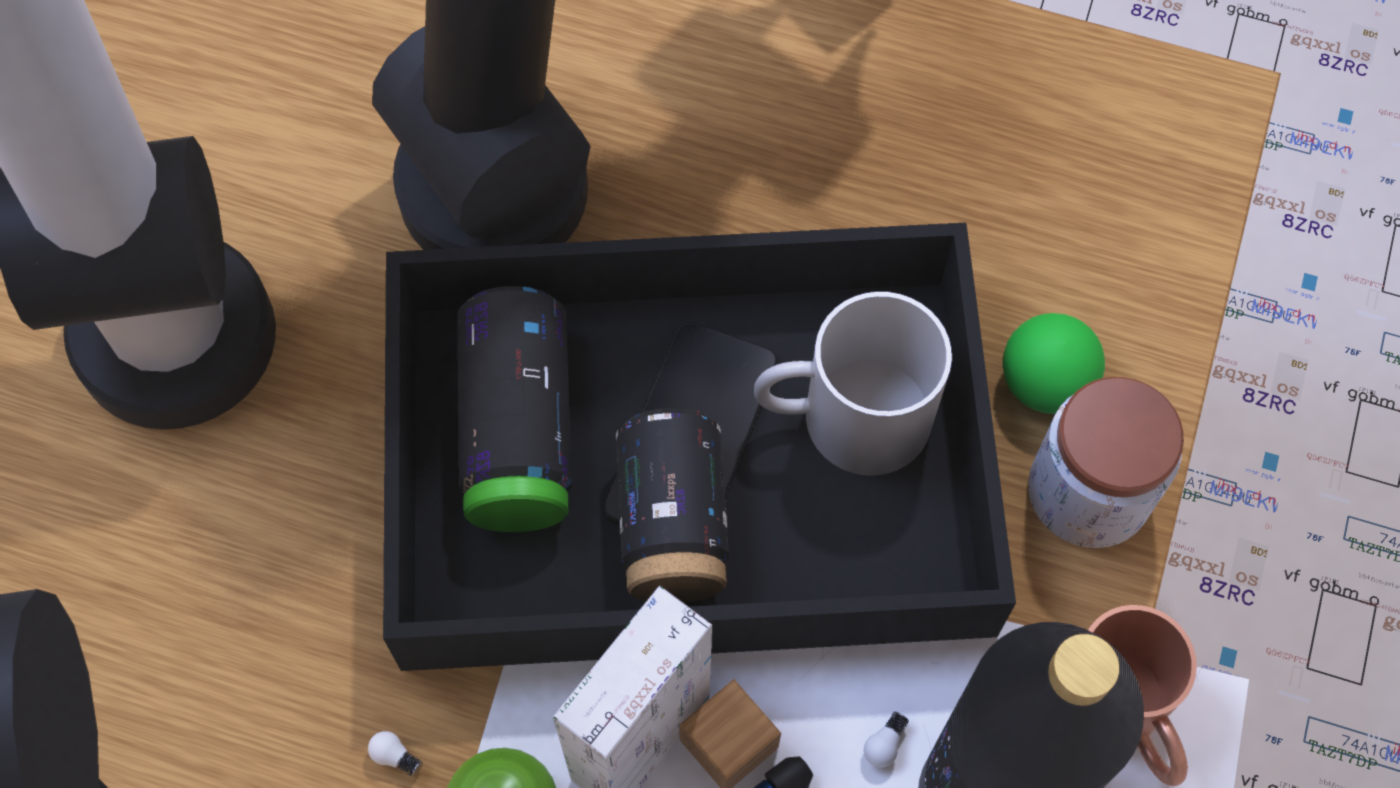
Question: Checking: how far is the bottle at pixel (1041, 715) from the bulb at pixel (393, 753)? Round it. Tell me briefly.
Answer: Close to 44 cm.

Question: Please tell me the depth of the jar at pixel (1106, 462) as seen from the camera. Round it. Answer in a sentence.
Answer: The depth is 113 cm.

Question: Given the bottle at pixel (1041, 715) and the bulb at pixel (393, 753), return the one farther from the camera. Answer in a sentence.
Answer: The bulb is further away.

